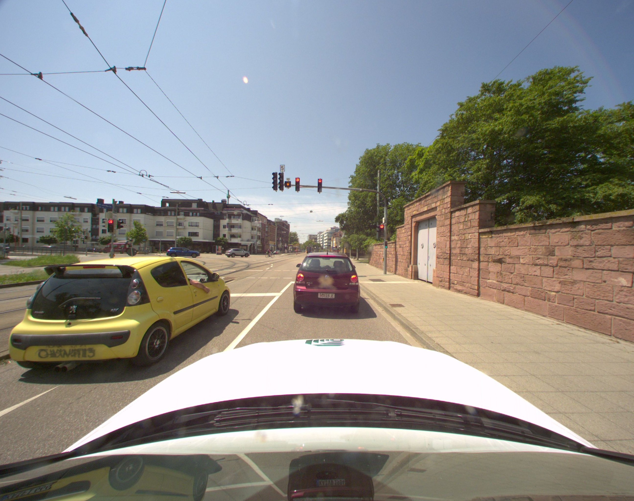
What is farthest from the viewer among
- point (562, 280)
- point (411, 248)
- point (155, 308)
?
point (411, 248)

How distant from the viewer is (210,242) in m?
70.3

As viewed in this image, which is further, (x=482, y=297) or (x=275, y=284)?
(x=275, y=284)

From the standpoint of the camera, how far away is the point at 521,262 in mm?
5472

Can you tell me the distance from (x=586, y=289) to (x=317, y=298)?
4.88 metres

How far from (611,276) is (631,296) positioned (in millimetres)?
366

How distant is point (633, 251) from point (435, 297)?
392cm

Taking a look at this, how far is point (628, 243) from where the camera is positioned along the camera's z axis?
358cm

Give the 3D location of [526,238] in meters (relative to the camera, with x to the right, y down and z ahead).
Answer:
(4.62, -0.24, 5.32)

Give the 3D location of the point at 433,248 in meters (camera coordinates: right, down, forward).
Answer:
(4.88, -0.02, 10.31)

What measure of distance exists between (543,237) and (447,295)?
2948mm

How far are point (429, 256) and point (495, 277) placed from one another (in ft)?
14.4

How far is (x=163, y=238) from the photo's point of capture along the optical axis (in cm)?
6507

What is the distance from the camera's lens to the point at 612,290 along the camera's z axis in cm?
376

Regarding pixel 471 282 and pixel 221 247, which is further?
pixel 221 247

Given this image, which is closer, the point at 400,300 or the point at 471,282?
the point at 400,300

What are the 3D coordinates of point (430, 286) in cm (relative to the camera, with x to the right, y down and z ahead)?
(440, 148, 957)

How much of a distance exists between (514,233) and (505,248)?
46 cm

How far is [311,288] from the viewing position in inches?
218

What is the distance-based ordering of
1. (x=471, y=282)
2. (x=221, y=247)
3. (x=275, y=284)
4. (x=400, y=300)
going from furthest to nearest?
(x=221, y=247) → (x=275, y=284) → (x=471, y=282) → (x=400, y=300)

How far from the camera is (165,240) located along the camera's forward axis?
208 feet

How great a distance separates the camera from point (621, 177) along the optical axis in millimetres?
11415

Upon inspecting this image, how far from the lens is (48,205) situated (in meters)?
62.0
